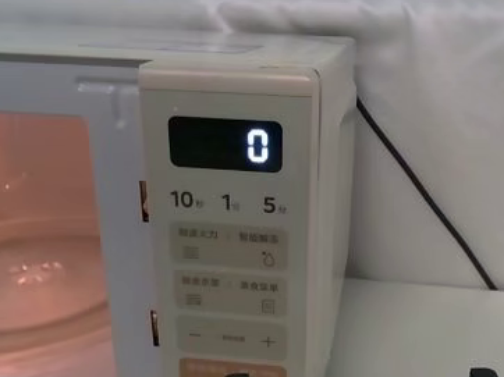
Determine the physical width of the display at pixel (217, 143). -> 2.4 cm
